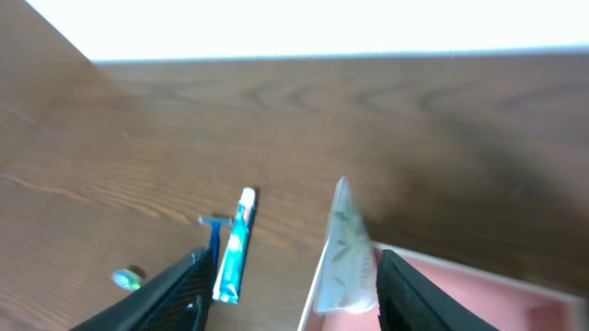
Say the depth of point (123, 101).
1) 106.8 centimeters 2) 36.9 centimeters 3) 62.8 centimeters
3)
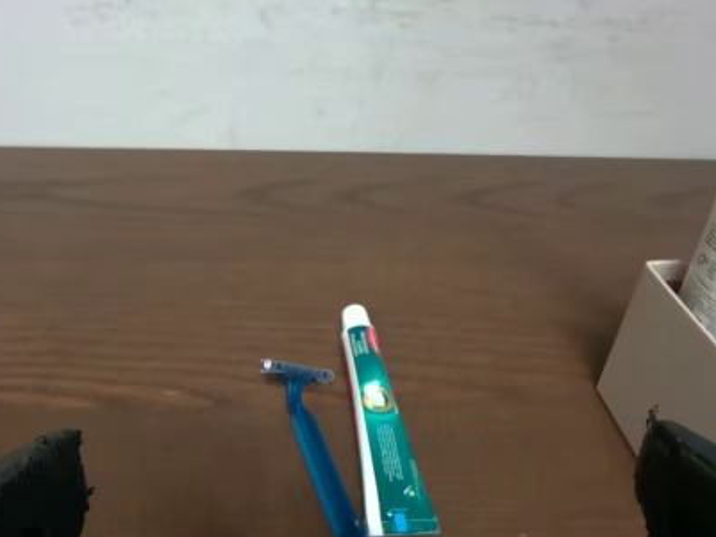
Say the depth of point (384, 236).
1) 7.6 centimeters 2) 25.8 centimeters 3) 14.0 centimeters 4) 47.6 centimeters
4)
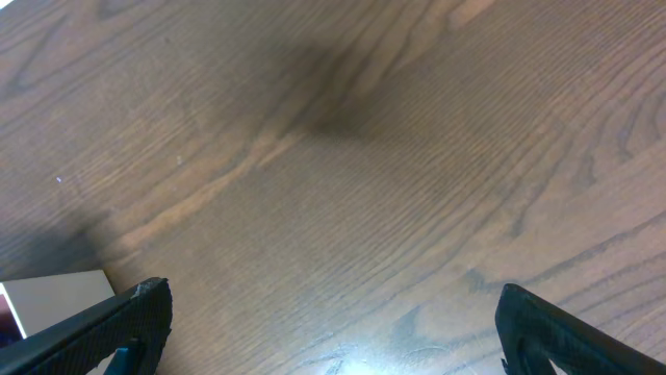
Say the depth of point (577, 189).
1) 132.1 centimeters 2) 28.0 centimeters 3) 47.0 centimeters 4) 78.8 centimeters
2)
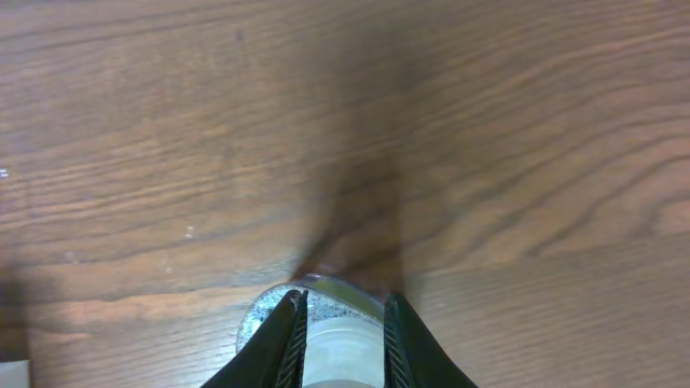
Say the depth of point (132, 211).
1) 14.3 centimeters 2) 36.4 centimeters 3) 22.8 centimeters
3)
